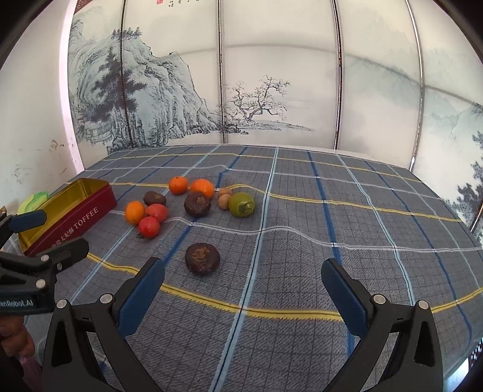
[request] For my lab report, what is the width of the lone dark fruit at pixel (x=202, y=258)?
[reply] roughly 1.5 inches
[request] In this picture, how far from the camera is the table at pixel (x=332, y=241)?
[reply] roughly 9.1 inches
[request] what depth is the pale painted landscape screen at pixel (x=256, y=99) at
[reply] roughly 26.9 inches
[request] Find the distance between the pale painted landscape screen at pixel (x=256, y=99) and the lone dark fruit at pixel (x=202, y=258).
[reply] roughly 27.9 inches
